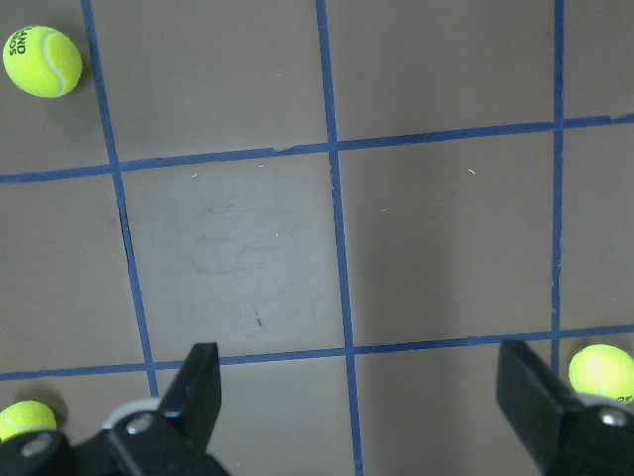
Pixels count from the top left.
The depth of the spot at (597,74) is 0.478 metres.
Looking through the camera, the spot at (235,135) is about 0.497 metres away.
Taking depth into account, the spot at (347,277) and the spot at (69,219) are 0.319 metres apart.
